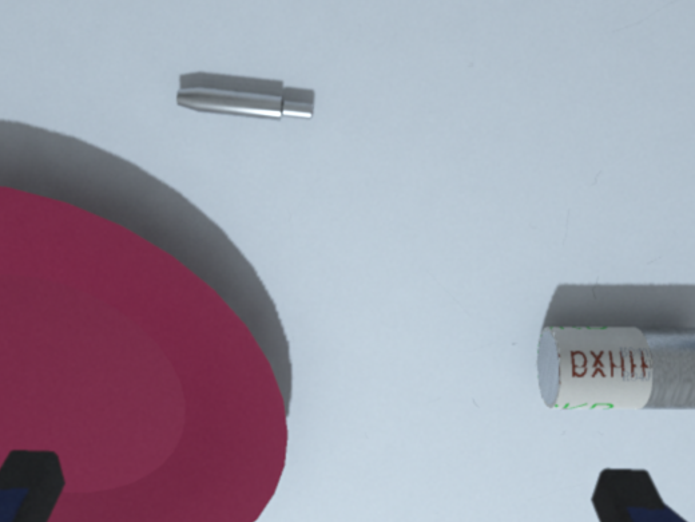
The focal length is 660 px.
Calculate the distance from the plate at (82,383) to the battery at (627,368).
Options: 42 cm | 77 cm | 13 cm | 23 cm
Answer: 23 cm
Checking: how far is the point at (182,55) from my camera right now?
Options: 12 cm | 42 cm | 6 cm | 22 cm
Answer: 22 cm
Okay, how far behind the plug at (242,103) does the plate at (82,383) sit?
Options: 12 cm | 7 cm
Answer: 7 cm
